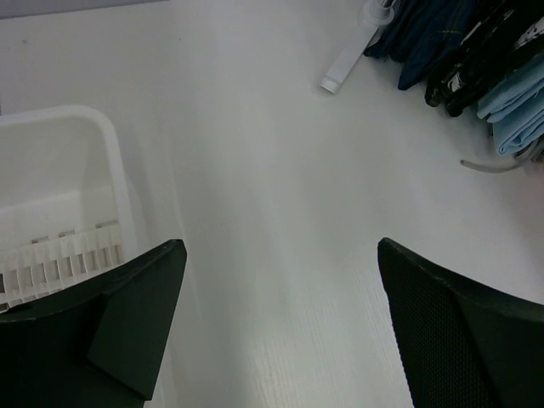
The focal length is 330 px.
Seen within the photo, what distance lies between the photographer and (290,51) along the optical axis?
0.55 m

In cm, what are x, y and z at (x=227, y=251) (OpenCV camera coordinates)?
(-6.6, 6.3, 44.8)

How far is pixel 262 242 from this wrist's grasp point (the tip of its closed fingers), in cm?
30.9

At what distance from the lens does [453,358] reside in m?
0.08

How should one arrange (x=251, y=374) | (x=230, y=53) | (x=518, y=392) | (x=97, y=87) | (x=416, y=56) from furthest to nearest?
1. (x=230, y=53)
2. (x=97, y=87)
3. (x=416, y=56)
4. (x=251, y=374)
5. (x=518, y=392)

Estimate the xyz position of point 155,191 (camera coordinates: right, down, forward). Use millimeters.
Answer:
(-169, -18, 462)

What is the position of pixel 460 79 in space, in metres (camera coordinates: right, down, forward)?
(0.258, -0.175, 0.461)

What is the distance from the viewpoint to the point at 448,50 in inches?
16.02

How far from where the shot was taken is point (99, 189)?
0.43 m

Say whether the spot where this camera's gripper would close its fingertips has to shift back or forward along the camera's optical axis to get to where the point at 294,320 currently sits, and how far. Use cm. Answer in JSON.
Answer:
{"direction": "forward", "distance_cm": 28.1}

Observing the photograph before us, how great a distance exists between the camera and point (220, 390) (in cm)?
39.9

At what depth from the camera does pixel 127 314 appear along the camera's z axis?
97mm

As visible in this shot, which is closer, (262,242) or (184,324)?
(184,324)

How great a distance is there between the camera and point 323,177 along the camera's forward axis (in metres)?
0.49

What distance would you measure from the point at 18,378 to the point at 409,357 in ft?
0.36

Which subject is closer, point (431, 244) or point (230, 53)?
point (431, 244)

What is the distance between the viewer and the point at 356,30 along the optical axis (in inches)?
21.85

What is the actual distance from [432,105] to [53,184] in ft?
1.85

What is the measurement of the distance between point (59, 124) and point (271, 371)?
36.0cm

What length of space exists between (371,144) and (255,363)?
0.35 metres

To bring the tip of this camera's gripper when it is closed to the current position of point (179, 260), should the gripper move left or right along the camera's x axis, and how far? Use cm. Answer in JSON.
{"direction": "left", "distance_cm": 4.3}

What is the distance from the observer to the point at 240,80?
20.71 inches

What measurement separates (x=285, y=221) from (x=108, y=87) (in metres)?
0.34

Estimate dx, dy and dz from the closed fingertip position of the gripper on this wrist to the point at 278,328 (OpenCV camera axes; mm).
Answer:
(2, 140, 276)

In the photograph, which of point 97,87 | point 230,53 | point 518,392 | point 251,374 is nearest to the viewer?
point 518,392

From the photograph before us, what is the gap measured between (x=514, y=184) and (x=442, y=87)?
0.19 meters
